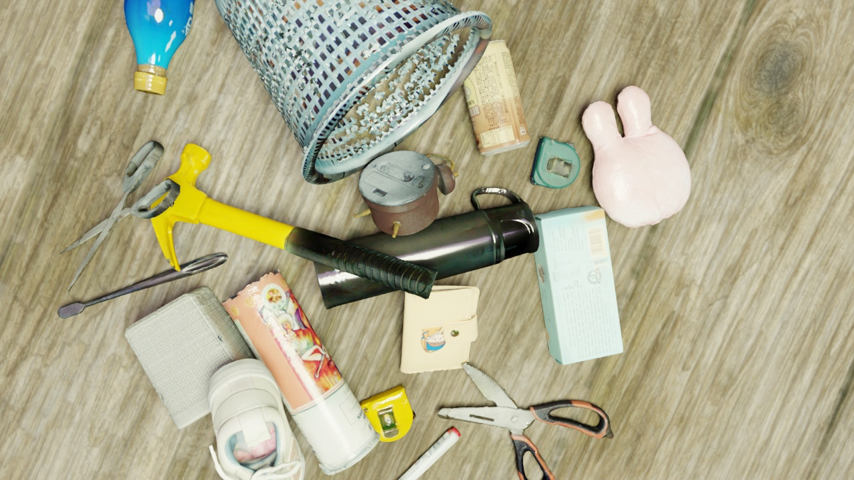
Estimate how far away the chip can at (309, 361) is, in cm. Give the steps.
Opposite edges: (247, 285), (356, 464)
Actual span across the view ≈ 22.4 cm
Span in pixels = √((356 - 247)² + (464 - 285)²) = 210 px
Focal length ≈ 610 px
Depth = focal length × actual span / span in pixels = 610 × 22.4 / 210 = 65.1 cm
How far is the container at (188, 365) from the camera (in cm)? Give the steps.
Opposite edges: (149, 313), (208, 414)
Actual span across the view ≈ 12.2 cm
Span in pixels = √((208 - 149)² + (414 - 313)²) = 117 px
Depth = focal length × actual span / span in pixels = 610 × 12.2 / 117 = 63.6 cm
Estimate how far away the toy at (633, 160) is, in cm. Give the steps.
Opposite edges: (599, 101), (657, 223)
Actual span across the view ≈ 15.6 cm
Span in pixels = √((657 - 599)² + (223 - 101)²) = 135 px
Depth = focal length × actual span / span in pixels = 610 × 15.6 / 135 = 70.5 cm
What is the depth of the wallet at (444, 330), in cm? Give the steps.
Opposite edges: (439, 285), (439, 370)
Actual span across the view ≈ 9.5 cm
Span in pixels = 370 - 285 = 85 px
Depth = focal length × actual span / span in pixels = 610 × 9.5 / 85 = 68.2 cm
